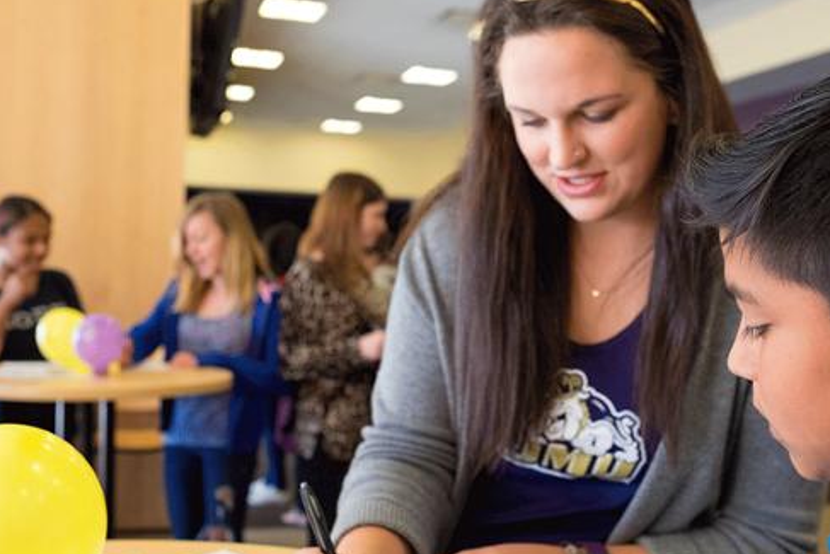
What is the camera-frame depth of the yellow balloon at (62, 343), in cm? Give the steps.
Opposite edges: (65, 306), (65, 369)
True size across the view ≈ 17.8 cm
Size in the image = 369 − 306 = 63 px
Focal length ≈ 1080 px
Depth = focal length × true size ÷ size in the image = 1080 × 17.8 ÷ 63 = 305.1 cm
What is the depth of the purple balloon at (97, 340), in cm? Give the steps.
Opposite edges: (100, 313), (100, 375)
True size across the view ≈ 17.1 cm
Size in the image = 375 − 313 = 62 px
Depth = focal length × true size ÷ size in the image = 1080 × 17.1 ÷ 62 = 297.9 cm
